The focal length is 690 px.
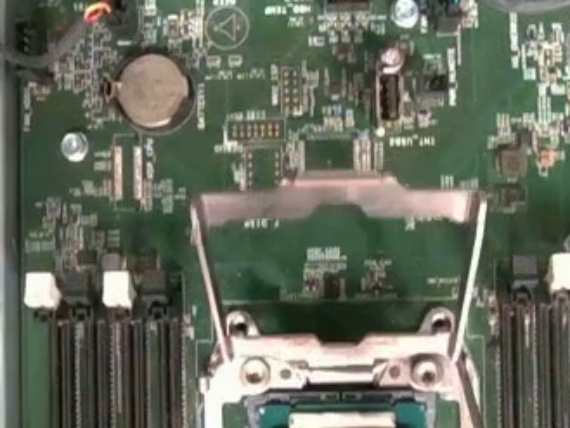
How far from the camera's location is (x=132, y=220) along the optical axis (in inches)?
7.73

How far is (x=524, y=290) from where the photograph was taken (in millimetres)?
172

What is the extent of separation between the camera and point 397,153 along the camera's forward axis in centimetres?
19.2

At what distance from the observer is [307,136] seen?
19.4 cm

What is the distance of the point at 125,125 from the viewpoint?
0.198m

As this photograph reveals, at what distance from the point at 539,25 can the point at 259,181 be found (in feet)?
0.297

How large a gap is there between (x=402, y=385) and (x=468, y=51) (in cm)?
9.5

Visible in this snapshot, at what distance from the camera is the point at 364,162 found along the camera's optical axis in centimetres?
19.3

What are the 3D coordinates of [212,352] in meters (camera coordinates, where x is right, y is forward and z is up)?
(-0.020, 0.191, -0.038)

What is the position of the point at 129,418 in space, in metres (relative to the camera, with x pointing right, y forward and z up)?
(-0.043, 0.191, -0.057)

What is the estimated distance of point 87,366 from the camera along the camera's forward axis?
192 mm

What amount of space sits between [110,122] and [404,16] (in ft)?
0.290

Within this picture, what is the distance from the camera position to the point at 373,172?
19.0 cm

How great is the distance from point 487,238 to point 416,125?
3.7 cm

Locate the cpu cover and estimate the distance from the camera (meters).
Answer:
(338,207), 0.192 meters
